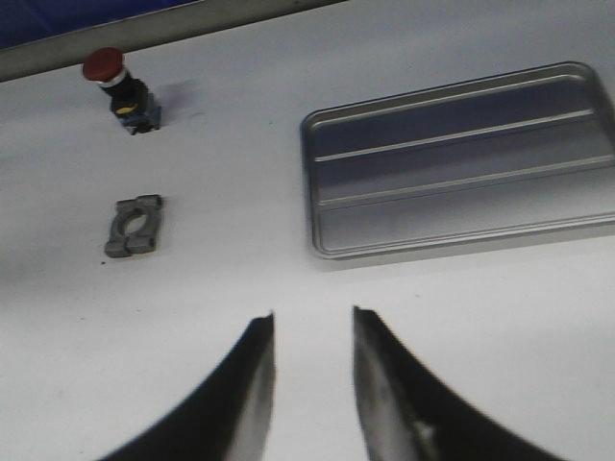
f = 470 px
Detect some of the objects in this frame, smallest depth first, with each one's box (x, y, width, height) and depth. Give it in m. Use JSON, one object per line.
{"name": "gray metal tray", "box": [302, 62, 313, 195], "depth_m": 0.362}
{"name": "gray plastic part", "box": [105, 195, 58, 63], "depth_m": 0.392}
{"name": "black cylinder with red top", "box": [82, 47, 79, 87], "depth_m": 0.444}

